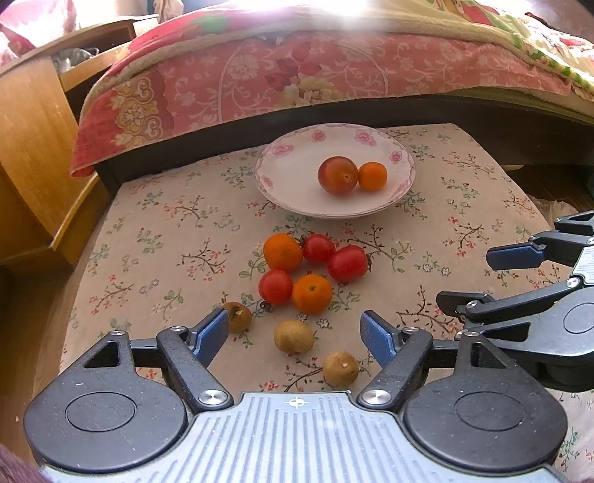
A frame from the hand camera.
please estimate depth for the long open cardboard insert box not visible
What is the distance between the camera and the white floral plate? about 34.2 centimetres
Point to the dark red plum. (338, 175)
